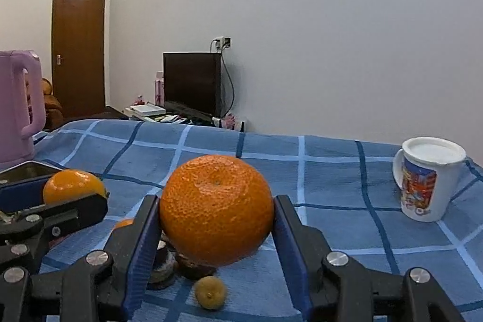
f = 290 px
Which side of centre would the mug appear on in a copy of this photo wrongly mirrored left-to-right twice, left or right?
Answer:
Right
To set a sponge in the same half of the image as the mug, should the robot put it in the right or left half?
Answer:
Right
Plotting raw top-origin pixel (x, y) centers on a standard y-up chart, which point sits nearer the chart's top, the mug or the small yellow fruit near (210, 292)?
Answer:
The small yellow fruit
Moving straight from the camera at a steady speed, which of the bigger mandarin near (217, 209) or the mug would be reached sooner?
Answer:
The bigger mandarin
